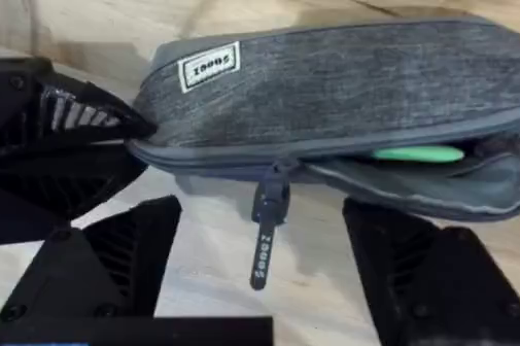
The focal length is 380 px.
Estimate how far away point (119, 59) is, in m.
0.25
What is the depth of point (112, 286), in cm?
11.8
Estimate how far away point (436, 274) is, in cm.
12.0
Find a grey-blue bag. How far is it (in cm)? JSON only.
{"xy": [369, 82], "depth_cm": 17.7}
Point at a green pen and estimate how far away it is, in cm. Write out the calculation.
Location: (419, 154)
Edge pixels: (371, 154), (463, 154)
Apparent span = 463 - 371 = 92 px
Actual span ≈ 5.4 cm
Depth = focal length · actual span / apparent span = 380 · 5.4 / 92 = 22.3 cm
